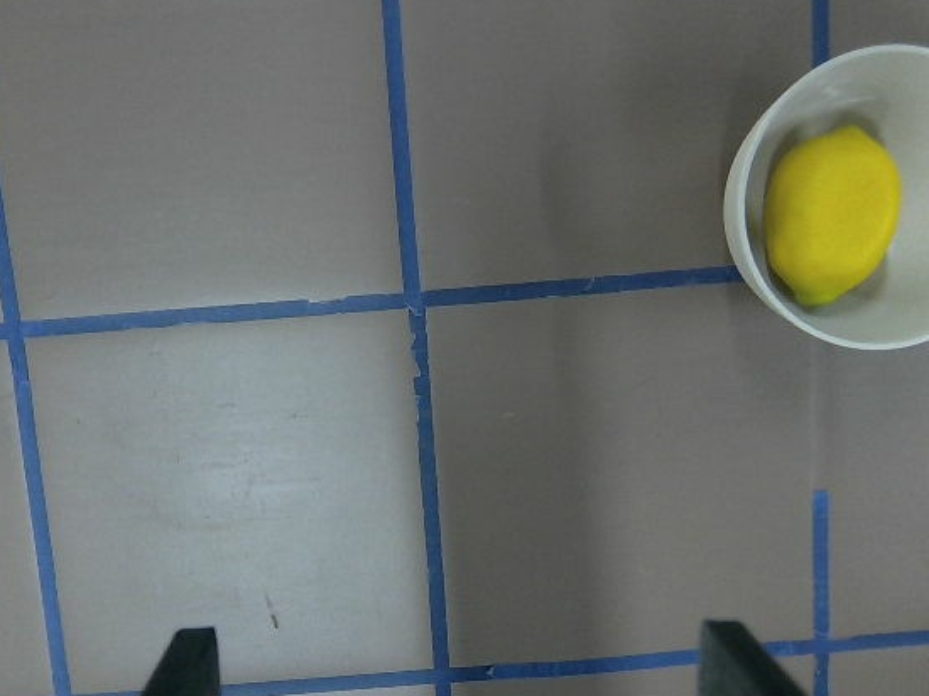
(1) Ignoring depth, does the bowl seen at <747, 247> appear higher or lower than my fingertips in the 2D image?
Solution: higher
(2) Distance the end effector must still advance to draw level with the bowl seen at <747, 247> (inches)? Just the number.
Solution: 10.2
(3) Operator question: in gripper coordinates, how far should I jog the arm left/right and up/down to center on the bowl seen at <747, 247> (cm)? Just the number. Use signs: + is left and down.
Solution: [-17.0, -8.7]
